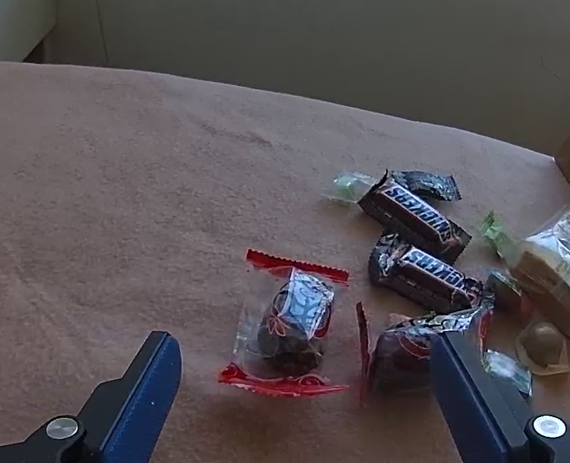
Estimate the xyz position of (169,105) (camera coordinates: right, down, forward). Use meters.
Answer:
(-0.089, -0.095, 0.326)

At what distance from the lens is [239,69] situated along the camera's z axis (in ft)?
2.425

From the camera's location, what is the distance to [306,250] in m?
0.264

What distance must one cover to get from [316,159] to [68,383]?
0.227 metres

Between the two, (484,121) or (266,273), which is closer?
(266,273)

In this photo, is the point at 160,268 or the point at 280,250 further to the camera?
the point at 280,250

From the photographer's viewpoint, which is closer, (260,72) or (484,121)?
(260,72)

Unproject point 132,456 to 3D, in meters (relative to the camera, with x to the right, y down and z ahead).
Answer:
(-0.031, 0.046, 0.079)

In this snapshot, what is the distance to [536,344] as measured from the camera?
9.49 inches

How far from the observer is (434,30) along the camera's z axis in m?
0.702

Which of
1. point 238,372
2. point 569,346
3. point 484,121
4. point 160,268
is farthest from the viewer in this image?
point 484,121

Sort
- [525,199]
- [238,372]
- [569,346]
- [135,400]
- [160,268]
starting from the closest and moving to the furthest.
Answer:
[135,400], [238,372], [160,268], [569,346], [525,199]

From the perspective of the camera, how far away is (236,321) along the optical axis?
220 millimetres

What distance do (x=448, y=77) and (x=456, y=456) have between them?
0.744 m

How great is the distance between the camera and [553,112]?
0.840 meters

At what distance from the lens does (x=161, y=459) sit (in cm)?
16.1

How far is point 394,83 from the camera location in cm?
77.9

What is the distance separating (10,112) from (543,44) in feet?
2.890

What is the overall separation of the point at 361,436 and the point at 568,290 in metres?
0.171

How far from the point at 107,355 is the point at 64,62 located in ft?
2.291

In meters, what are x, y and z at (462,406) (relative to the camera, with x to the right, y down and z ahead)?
(0.039, 0.039, 0.088)

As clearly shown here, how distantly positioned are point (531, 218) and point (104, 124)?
1.154ft

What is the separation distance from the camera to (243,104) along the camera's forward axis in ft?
1.152
